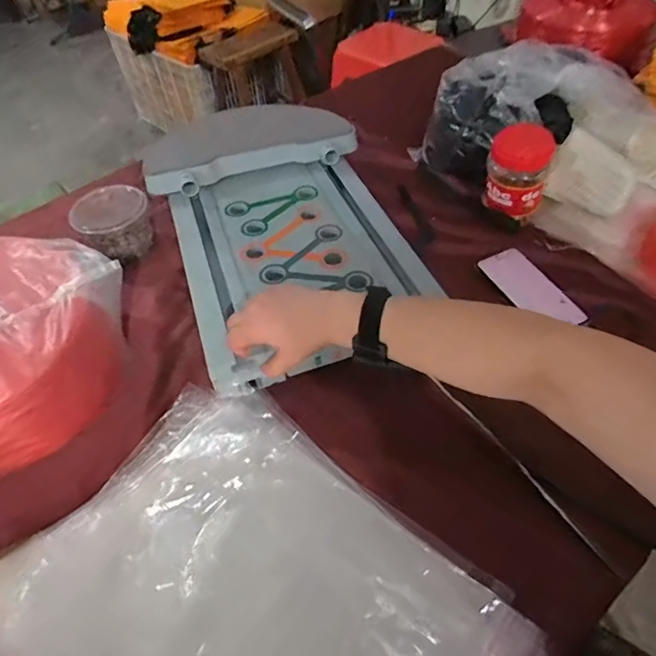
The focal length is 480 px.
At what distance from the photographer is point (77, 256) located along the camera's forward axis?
61.2 centimetres

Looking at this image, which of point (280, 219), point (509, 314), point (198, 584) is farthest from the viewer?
point (280, 219)

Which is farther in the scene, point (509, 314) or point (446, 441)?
point (446, 441)

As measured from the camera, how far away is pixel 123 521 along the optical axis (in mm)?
486

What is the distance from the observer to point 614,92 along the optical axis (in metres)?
0.785

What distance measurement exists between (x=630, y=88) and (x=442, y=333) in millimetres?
683

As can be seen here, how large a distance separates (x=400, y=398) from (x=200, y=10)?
7.986 feet

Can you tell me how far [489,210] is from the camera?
82.5 cm

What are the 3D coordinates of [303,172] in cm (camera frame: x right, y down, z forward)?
(-4.1, -26.5, 81.3)

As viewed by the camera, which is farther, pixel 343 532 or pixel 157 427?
pixel 157 427

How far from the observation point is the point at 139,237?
0.796 m

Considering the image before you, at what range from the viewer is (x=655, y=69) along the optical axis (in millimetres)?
1077

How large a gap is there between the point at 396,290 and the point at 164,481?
35.0cm

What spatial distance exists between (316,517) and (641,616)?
98.0cm

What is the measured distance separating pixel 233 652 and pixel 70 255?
19.02 inches

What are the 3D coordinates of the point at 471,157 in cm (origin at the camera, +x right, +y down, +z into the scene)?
(25.9, -30.7, 85.5)

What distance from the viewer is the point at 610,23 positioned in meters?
1.258

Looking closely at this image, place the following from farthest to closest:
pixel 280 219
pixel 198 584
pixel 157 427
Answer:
pixel 280 219 → pixel 157 427 → pixel 198 584

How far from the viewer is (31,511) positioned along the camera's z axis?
0.536 metres

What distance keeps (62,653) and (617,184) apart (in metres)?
0.872

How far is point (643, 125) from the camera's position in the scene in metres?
0.837

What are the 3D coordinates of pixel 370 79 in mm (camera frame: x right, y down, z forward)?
(108, -639, 1220)

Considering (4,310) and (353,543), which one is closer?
(353,543)
